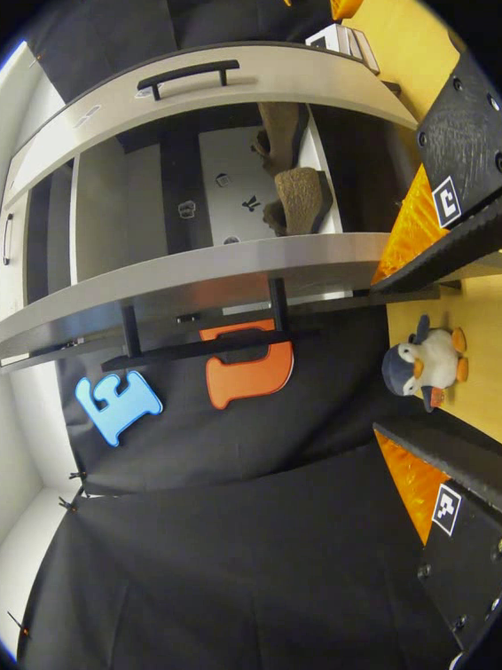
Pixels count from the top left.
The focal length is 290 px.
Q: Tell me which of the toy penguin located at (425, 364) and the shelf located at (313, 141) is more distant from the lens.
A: the toy penguin
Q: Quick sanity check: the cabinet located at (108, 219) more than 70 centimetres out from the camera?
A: no
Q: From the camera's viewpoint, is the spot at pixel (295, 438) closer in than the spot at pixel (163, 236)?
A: no
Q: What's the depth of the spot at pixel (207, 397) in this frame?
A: 88 centimetres
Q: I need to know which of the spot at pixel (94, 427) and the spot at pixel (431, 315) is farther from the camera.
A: the spot at pixel (94, 427)
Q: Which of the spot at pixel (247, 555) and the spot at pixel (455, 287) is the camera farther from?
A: the spot at pixel (247, 555)
